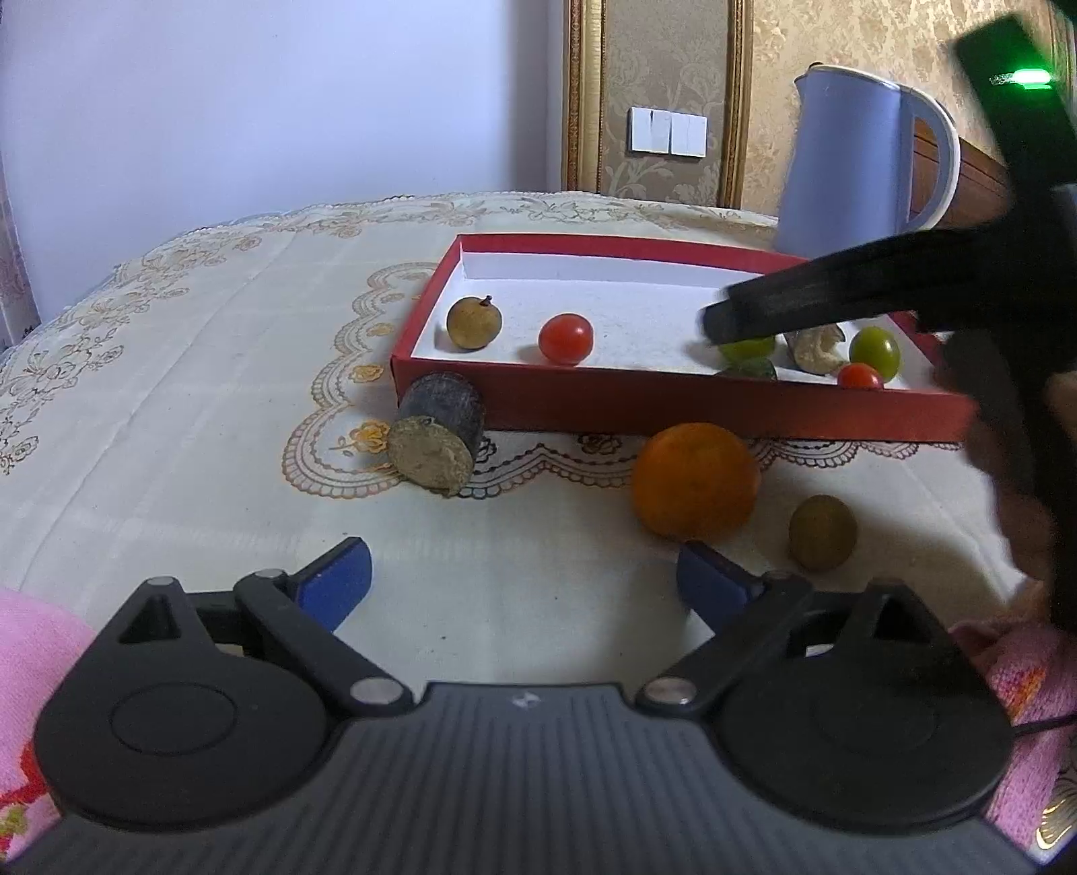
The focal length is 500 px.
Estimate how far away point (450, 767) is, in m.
0.05
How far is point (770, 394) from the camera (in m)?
0.19
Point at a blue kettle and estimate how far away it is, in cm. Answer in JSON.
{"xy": [847, 192], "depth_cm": 38.1}
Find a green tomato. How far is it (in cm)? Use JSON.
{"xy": [873, 347], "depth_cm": 23.6}
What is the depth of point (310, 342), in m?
0.28
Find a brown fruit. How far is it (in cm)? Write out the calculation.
Location: (472, 323)
Opposite edges: (446, 325), (502, 321)
Size in the image = √((502 - 446)² + (325 - 321)²) = 56 px
True size ≈ 2.9 cm
Distance from the camera = focal length · true size / size in the image = 500 · 2.9 / 56 = 25.9 cm
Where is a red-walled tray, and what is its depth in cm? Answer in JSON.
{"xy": [648, 375], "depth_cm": 18.7}
